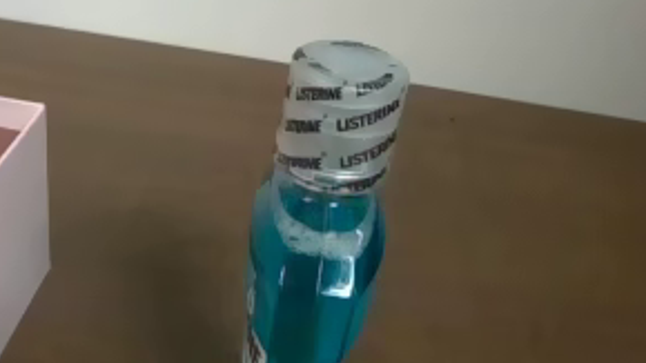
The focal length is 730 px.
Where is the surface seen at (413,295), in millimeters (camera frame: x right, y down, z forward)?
(47, 59, 389)

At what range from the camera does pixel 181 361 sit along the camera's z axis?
0.32 metres

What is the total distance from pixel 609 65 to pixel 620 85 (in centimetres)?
2.3

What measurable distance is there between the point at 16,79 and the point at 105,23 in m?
0.12

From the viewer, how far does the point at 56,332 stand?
32.2 cm

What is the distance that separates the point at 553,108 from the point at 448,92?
0.09m

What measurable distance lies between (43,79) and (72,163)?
0.400 ft

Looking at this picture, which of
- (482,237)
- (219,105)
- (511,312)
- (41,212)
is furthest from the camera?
(219,105)

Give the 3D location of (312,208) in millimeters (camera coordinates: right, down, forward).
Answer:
(-3, 7, 186)

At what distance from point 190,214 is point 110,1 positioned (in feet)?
0.91

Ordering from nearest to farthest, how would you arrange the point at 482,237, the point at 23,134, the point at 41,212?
the point at 23,134
the point at 41,212
the point at 482,237

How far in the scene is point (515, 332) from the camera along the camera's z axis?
38.0 cm

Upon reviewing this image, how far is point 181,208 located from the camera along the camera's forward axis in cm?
41.8

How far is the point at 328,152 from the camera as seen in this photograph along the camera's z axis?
0.18m

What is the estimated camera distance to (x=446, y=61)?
0.62m

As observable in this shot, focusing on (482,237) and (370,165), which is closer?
(370,165)

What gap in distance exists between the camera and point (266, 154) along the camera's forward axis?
0.49 m

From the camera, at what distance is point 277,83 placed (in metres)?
0.58

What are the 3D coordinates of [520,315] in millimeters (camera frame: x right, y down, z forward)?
(102, 70, 391)

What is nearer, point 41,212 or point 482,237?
point 41,212

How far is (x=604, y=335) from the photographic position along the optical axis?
392mm

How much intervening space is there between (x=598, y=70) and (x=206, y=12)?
335 millimetres

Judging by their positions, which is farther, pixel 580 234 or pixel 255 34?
pixel 255 34
